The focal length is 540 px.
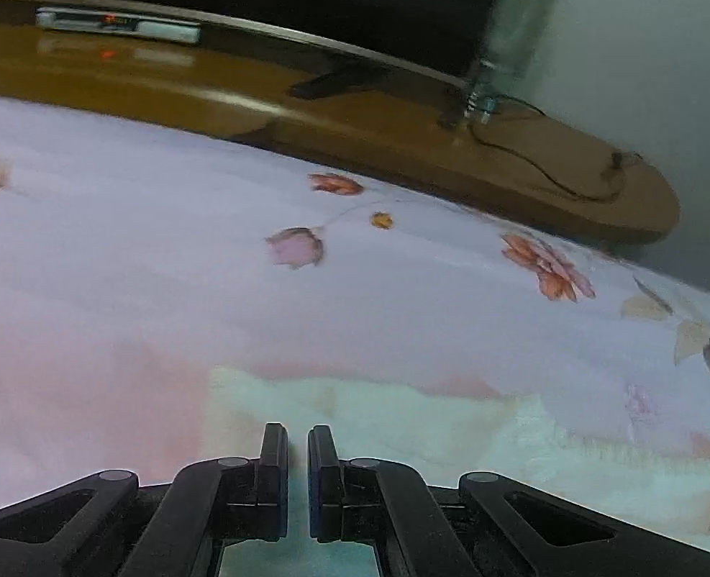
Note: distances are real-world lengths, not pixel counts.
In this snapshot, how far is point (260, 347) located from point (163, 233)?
8.4 centimetres

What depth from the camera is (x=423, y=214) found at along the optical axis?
1.120 ft

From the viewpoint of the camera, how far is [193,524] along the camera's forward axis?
0.075m

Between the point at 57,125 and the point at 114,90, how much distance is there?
360 millimetres

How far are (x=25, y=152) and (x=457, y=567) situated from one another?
314mm

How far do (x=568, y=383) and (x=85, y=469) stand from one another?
8.90 inches

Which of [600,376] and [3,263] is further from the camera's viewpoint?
[600,376]

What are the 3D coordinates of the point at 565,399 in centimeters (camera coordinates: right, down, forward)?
(10.5, 5.4, 25.1)

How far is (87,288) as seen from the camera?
21.0 cm

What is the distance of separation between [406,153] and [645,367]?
1.333 ft

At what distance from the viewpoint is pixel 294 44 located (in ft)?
2.377

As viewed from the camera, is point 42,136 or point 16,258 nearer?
point 16,258

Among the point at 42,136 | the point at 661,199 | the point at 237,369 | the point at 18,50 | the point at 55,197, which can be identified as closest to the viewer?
the point at 237,369

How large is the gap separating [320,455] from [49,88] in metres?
0.698

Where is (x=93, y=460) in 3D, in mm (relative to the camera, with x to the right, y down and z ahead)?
(-84, 56, 154)

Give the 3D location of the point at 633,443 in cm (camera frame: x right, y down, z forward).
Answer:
(14.3, 7.6, 24.1)

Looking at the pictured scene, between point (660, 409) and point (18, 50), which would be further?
point (18, 50)

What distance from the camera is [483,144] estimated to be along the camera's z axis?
2.384ft

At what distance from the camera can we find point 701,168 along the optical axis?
1004mm

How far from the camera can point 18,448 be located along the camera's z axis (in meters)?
0.146

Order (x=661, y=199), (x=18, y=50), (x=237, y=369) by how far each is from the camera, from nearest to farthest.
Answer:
1. (x=237, y=369)
2. (x=18, y=50)
3. (x=661, y=199)

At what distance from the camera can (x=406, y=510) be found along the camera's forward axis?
0.085m

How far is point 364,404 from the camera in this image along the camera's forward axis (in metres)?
0.205
